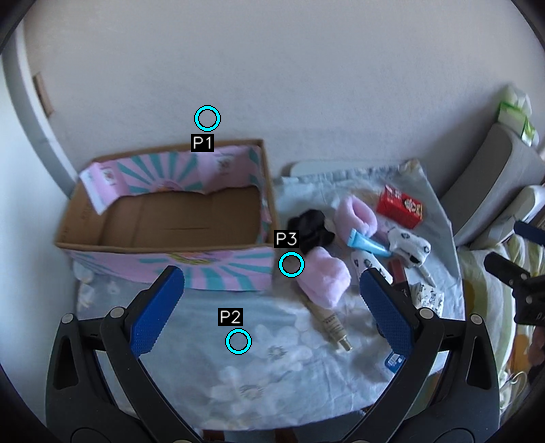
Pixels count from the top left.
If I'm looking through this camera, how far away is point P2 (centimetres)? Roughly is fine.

Around 25 centimetres.

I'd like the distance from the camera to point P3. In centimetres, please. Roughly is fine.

30 centimetres, roughly.

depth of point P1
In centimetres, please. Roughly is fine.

29 centimetres from the camera.

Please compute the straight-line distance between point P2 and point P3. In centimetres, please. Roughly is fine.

~13 centimetres

